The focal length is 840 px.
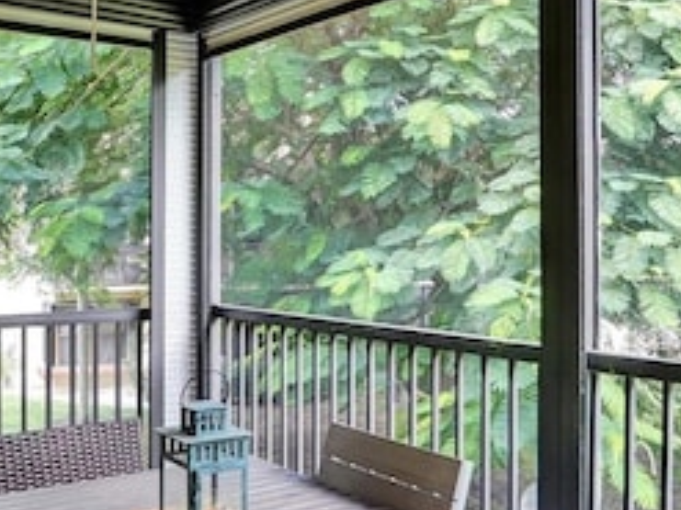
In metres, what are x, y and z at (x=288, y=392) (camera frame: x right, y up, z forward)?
(-0.23, -0.58, 3.48)

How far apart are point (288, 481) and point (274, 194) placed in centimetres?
202

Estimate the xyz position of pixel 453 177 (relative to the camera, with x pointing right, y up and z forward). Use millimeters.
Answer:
(486, 342, 3791)

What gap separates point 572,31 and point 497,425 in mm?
1763

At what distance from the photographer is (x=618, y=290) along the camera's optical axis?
3094mm

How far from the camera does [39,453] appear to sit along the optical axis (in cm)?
228

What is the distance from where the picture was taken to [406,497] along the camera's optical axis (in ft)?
6.58

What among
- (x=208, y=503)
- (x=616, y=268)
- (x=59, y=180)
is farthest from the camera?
(x=59, y=180)

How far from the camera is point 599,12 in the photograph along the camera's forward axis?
2.34 meters

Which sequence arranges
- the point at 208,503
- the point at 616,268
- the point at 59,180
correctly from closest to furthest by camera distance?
the point at 208,503, the point at 616,268, the point at 59,180

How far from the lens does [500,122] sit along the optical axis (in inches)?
143

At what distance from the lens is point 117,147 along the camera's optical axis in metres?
3.72

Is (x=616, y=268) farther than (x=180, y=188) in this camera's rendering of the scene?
No

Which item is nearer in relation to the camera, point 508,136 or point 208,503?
point 208,503

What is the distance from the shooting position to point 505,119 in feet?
11.8

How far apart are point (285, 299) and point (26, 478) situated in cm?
179

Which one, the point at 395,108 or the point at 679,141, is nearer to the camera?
the point at 679,141

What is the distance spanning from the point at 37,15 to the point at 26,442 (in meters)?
1.90

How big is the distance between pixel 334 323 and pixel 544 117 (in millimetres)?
1181

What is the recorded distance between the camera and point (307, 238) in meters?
4.02

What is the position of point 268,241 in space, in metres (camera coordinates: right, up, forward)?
(-0.36, 0.06, 3.98)

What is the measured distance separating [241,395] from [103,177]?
1158 mm

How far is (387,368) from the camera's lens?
9.80ft
